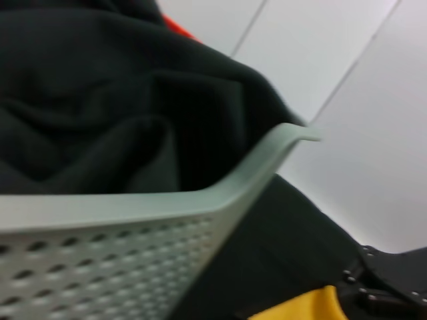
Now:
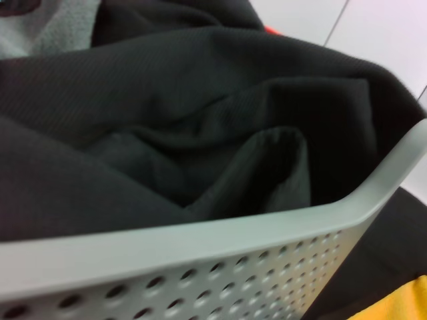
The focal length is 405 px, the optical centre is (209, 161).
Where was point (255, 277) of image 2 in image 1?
[115, 254]
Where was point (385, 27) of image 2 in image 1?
[291, 40]
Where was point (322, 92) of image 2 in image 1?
[199, 88]
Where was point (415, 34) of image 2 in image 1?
[318, 50]
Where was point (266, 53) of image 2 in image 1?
[154, 44]
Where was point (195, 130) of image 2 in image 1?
[75, 110]
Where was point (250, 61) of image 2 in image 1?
[138, 50]
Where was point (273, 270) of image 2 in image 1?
[135, 249]
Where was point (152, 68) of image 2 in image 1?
[32, 42]
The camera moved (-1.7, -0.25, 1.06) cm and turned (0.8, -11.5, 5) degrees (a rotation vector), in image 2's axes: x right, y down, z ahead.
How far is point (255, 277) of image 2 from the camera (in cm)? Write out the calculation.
Match in image 1: (115, 254)
Lens distortion: small
Corrected for the turn = (115, 254) rotated by (-0.8, 11.5, -5) degrees = (206, 262)
Parallax in x = 206 − 255 = -49 px
Pixels from centre = 206 − 209 = -3 px
Depth = (focal length × move right − pixels from centre × move ahead) ÷ parallax = (405 × (-1.7) − (-3) × 1.06) ÷ (-49) = (-688.5 − (-3.18)) ÷ (-49) = -685.32 ÷ (-49) = 14.0 cm
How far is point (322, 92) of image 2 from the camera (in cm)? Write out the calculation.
Match in image 1: (199, 88)
Lens distortion: small
Corrected for the turn = (199, 88) rotated by (-0.8, 11.5, -5) degrees = (275, 90)
Parallax in x = 275 − 322 = -47 px
Pixels from centre = 275 − 209 = 66 px
Depth = (focal length × move right − pixels from centre × move ahead) ÷ parallax = (405 × (-1.7) − 66 × 1.06) ÷ (-47) = (-688.5 − 69.96) ÷ (-47) = -758.46 ÷ (-47) = 16.1 cm
